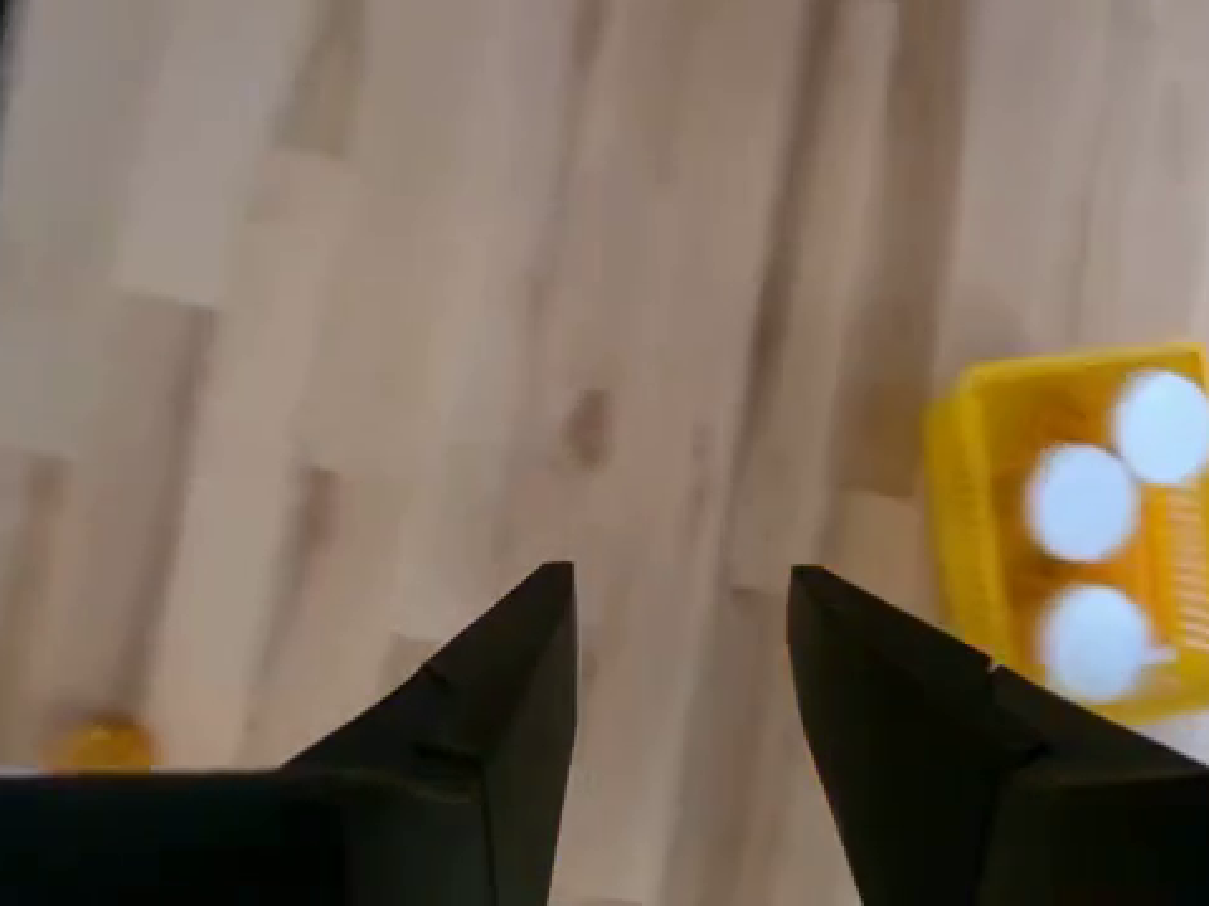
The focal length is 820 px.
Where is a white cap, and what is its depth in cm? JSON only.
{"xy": [1164, 419], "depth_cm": 31.8}
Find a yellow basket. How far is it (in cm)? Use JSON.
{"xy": [1031, 403], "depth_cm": 32.7}
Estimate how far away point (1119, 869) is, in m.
0.05
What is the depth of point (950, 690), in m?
0.07
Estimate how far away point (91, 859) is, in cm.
3.6
